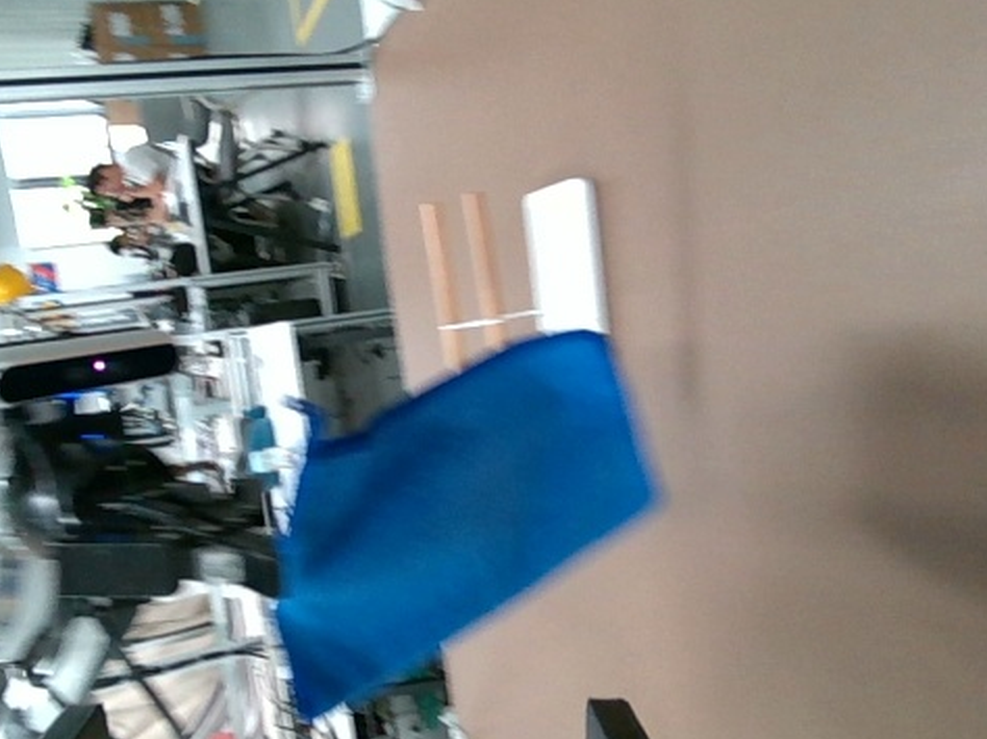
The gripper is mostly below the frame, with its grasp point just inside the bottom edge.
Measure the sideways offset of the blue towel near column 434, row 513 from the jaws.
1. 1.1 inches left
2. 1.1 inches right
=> 2. 1.1 inches right
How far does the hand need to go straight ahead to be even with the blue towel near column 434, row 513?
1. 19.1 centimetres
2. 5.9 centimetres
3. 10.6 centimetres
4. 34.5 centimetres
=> 1. 19.1 centimetres
